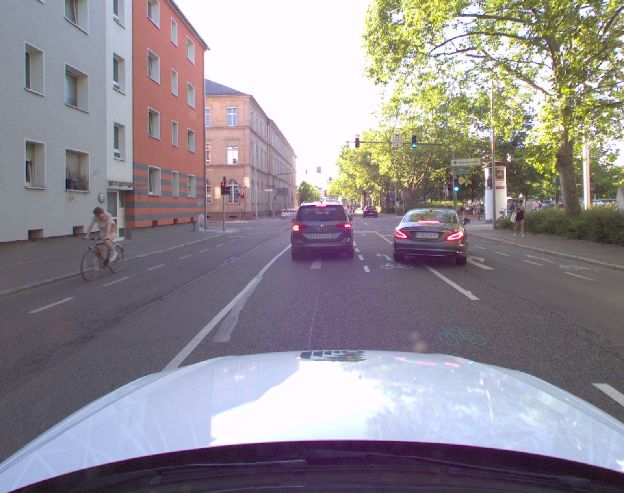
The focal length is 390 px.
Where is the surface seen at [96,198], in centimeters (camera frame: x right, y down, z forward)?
(-775, -176, 1442)

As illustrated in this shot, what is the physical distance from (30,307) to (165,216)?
548 inches

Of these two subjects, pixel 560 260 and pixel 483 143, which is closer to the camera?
pixel 560 260

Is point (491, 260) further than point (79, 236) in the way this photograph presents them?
No

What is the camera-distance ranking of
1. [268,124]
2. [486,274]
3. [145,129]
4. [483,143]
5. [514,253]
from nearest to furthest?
[486,274]
[514,253]
[145,129]
[483,143]
[268,124]

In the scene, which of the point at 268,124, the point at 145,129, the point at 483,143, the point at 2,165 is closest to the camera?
the point at 2,165

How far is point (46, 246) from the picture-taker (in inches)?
486

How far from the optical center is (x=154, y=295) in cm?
745

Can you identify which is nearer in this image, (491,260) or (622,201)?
(491,260)

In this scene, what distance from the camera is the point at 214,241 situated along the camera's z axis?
18.7 metres

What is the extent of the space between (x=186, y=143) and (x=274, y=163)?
3678cm

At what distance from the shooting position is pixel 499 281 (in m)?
7.68

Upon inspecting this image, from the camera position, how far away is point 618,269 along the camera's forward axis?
30.0 feet

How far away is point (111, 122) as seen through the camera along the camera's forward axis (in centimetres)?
1531

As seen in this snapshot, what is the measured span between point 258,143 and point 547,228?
124 ft

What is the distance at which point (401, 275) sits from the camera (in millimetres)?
8435

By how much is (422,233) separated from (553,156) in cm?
964

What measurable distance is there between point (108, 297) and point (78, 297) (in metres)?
0.63

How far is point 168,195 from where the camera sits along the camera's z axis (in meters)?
20.6

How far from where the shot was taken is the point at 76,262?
11.6m

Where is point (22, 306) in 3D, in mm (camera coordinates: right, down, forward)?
(-4802, 947, 6909)

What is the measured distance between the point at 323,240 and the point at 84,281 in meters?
5.70

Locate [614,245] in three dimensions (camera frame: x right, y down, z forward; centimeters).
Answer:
(949, -6, 1209)
